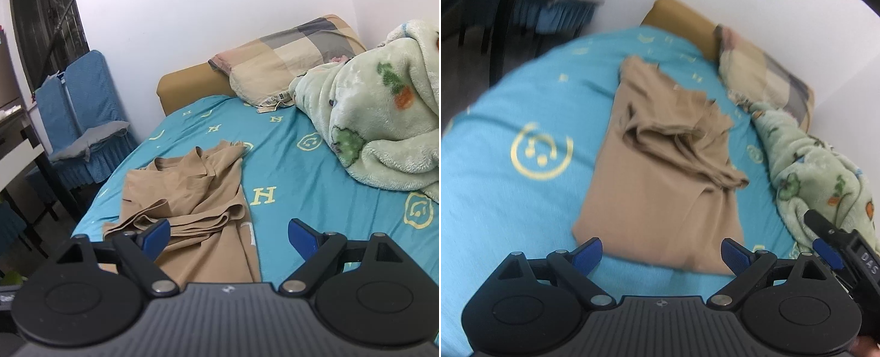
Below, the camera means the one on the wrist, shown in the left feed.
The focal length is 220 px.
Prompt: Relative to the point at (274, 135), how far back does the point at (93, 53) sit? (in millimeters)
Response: around 468 mm

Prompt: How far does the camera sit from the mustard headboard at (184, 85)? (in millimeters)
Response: around 988 mm

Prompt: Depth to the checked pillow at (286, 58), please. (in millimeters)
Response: around 740 mm

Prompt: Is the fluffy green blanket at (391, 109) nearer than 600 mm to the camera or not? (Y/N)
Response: Y

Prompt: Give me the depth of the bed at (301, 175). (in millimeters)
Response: around 416 mm

